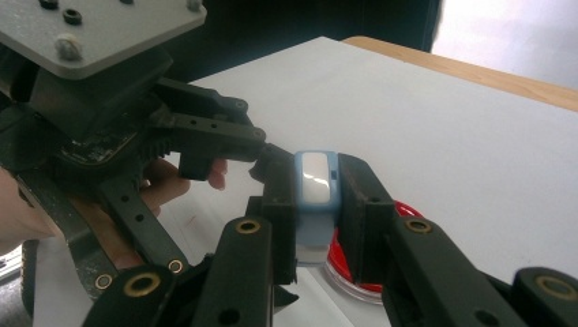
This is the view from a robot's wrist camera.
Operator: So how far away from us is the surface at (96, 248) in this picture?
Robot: Approximately 99 millimeters.
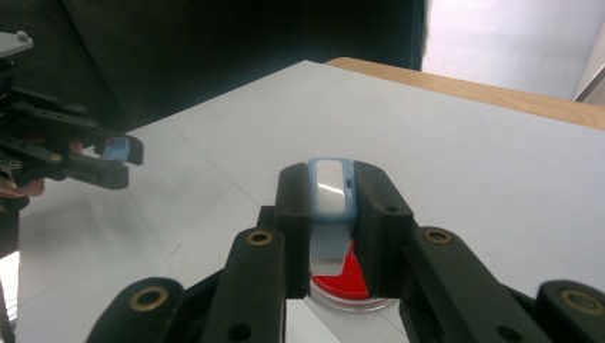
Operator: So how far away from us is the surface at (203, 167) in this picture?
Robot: Approximately 361 millimeters.
